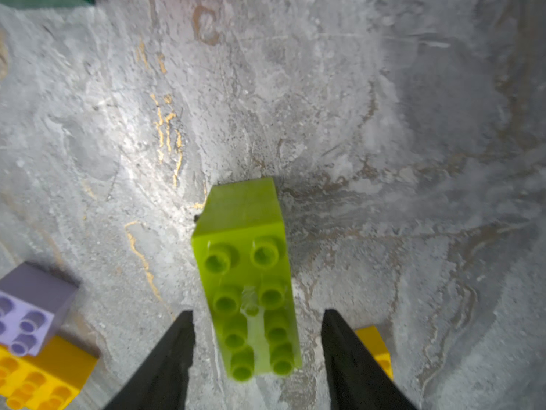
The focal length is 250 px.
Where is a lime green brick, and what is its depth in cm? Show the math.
Location: (238, 242)
Edge pixels: (203, 288), (290, 274)
Size in pixels = √((290 − 203)² + (288 − 274)²) = 88 px
True size ≈ 3.0 cm
Distance from the camera = focal length × true size / size in pixels = 250 × 3.0 / 88 = 8.5 cm
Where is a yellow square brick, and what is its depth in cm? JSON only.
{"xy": [40, 383], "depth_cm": 14.0}
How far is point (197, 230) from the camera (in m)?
0.09
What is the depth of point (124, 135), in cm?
11.6
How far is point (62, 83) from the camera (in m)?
0.11
